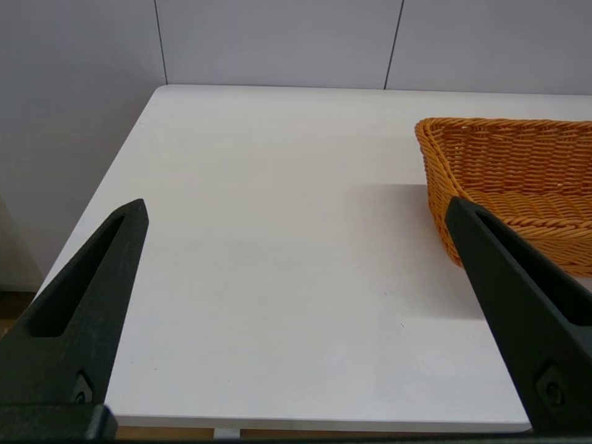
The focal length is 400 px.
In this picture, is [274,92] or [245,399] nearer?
[245,399]

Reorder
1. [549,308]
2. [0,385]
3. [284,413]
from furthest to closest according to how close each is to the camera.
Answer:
[284,413]
[549,308]
[0,385]

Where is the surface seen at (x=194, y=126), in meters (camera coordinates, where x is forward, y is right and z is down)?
(0.593, -0.154, -0.144)

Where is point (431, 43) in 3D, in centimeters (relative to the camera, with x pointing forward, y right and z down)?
(68.7, 22.8, -30.2)

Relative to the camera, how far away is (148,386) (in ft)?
0.943

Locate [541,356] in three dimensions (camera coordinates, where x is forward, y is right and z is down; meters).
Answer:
(0.082, 0.049, 0.027)

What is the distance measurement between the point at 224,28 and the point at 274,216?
381 mm

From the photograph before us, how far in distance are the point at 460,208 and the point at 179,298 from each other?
0.945 feet

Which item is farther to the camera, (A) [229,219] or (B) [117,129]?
(B) [117,129]

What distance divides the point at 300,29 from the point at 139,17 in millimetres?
260

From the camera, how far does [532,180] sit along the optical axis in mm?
486

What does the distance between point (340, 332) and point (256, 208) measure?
180 mm

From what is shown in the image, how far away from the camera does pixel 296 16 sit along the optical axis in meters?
0.644

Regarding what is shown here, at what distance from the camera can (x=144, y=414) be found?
0.271 m

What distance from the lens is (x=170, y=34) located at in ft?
2.119

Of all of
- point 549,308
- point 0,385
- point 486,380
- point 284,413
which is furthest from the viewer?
point 486,380

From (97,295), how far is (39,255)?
3.481 ft

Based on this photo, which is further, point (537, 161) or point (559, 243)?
point (537, 161)

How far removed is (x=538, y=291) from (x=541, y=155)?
45.9 centimetres

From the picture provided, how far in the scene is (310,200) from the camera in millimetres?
474

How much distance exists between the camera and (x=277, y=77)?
0.710 m

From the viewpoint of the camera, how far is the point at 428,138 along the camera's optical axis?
0.414 metres

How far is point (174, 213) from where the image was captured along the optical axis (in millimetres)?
439
